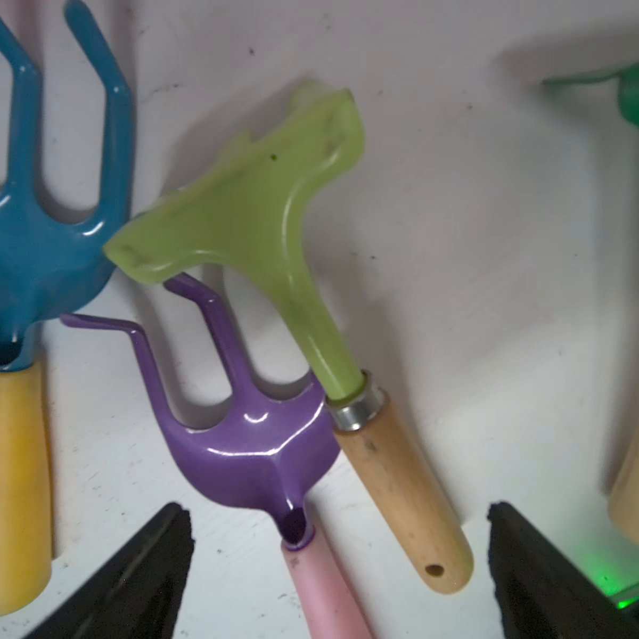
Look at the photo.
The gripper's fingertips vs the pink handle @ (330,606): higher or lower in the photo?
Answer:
Higher.
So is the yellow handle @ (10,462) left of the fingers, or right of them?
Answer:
Left.
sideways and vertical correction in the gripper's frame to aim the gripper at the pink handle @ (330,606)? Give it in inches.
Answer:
Left: 0.1 inches, then down: 3.0 inches.
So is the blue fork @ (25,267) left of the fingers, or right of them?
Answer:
Left.
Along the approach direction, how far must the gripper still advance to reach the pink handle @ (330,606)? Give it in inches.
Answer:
About 0.7 inches.
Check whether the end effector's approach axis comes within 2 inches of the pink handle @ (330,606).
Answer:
No.
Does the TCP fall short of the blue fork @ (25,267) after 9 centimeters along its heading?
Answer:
No.
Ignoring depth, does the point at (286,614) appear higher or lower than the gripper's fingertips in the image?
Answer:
Lower.
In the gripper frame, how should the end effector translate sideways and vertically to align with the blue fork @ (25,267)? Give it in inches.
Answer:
Left: 4.3 inches, then up: 1.8 inches.
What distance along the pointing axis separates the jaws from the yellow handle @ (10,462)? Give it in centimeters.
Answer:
About 3.2 centimeters.
